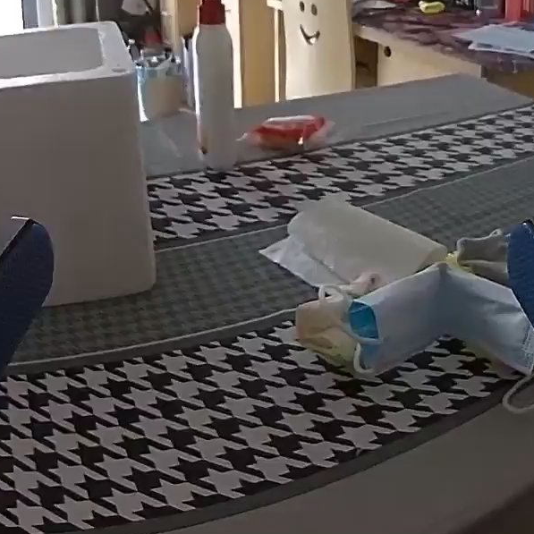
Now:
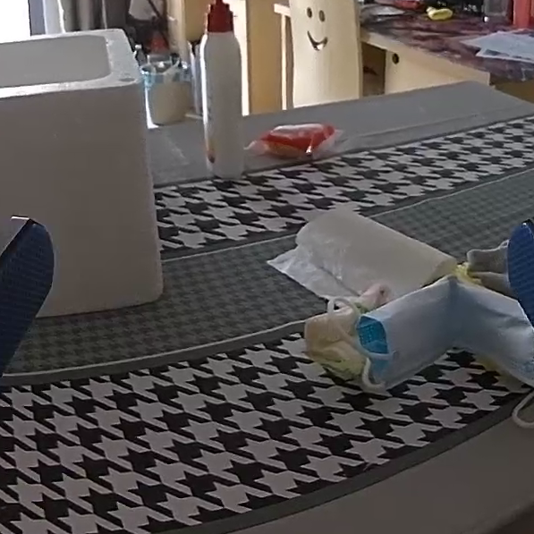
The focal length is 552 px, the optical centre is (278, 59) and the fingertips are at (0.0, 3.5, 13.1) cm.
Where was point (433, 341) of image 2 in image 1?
[424, 327]
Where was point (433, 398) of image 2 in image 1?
[424, 384]
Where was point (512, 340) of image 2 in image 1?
[502, 326]
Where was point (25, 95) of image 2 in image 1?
[19, 86]
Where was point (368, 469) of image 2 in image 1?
[360, 454]
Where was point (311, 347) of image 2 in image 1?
[303, 334]
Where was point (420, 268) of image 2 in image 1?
[411, 257]
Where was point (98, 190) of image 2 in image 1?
[90, 182]
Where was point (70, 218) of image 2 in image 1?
[65, 212]
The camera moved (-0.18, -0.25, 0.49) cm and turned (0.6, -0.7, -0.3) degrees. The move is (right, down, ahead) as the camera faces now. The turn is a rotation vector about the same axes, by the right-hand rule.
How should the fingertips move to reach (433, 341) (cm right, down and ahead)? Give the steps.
Match in image 1: (424, 327)
Lens distortion: too large to triangulate
Depth by eye ~ 26.5 cm
Right of the camera ~ 8.4 cm
Down from the camera ~ 15.4 cm
Offset = (right, down, depth) - fingertips = (8.4, 15.4, 26.5) - (0.0, 3.5, 13.1) = (8.4, 11.9, 13.4) cm
Is that point where the fingertips would close? no
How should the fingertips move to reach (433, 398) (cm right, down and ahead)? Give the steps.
Match in image 1: (424, 384)
Lens distortion: too large to triangulate
Depth by eye ~ 26.0 cm
Right of the camera ~ 8.7 cm
Down from the camera ~ 19.1 cm
Offset = (right, down, depth) - fingertips = (8.7, 19.1, 26.0) - (0.0, 3.5, 13.1) = (8.7, 15.6, 12.9) cm
Is that point where the fingertips would close? no
